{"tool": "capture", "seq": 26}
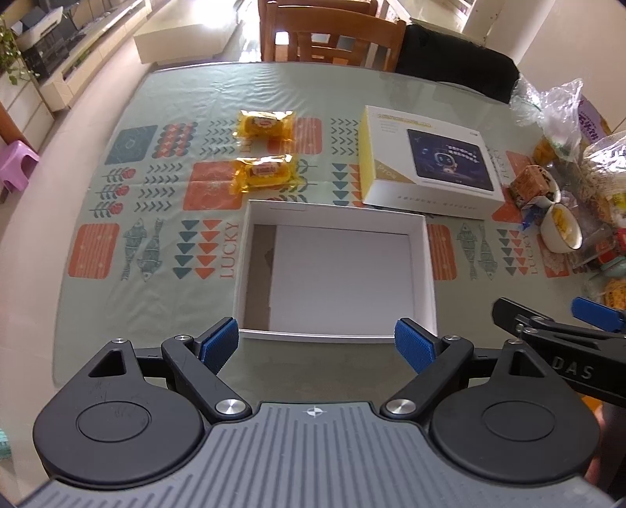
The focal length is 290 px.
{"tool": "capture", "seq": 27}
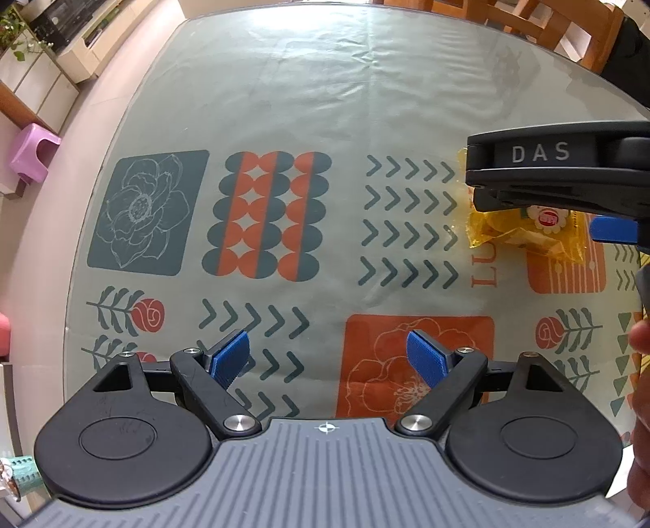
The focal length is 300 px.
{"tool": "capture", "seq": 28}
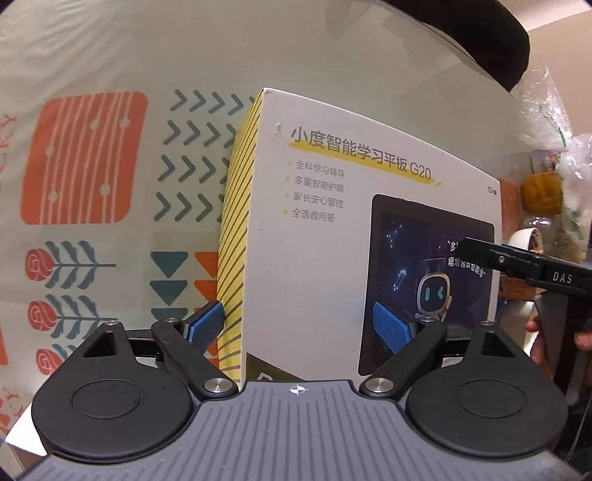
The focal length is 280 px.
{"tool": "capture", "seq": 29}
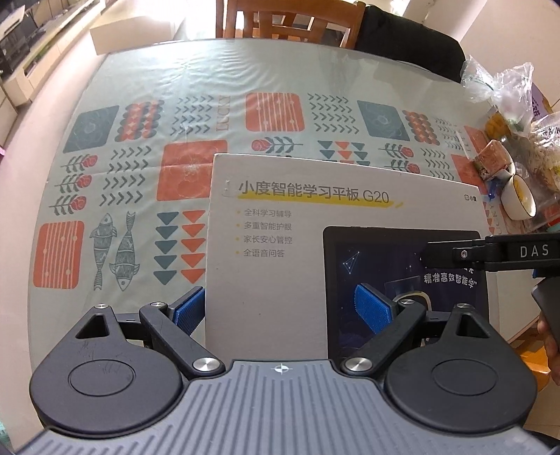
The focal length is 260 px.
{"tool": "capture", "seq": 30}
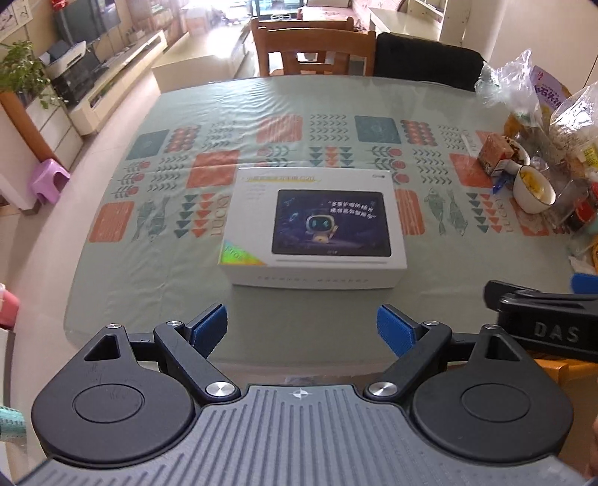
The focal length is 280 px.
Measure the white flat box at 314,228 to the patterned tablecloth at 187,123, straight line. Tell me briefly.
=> Approximately 49.0 centimeters.
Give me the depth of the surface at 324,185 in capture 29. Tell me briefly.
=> 16.1 centimeters or so.
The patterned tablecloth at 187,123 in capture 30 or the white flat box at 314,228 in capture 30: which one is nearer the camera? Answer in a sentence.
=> The white flat box sits closer.
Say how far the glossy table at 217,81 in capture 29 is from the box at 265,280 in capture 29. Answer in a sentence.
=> It comes to 44.2 centimeters.
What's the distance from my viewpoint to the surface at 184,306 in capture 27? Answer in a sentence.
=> The depth is 18.2 centimeters.
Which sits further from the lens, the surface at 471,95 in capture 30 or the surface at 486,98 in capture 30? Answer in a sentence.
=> The surface at 471,95 in capture 30 is farther.
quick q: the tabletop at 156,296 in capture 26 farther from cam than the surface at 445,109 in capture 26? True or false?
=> false
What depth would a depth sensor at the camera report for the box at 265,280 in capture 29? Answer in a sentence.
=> The camera is 13.8 centimeters from the box at 265,280 in capture 29.
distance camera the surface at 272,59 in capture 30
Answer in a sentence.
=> The camera is 93.2 centimeters from the surface at 272,59 in capture 30.
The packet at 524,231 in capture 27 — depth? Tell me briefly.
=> 15.8 centimeters.
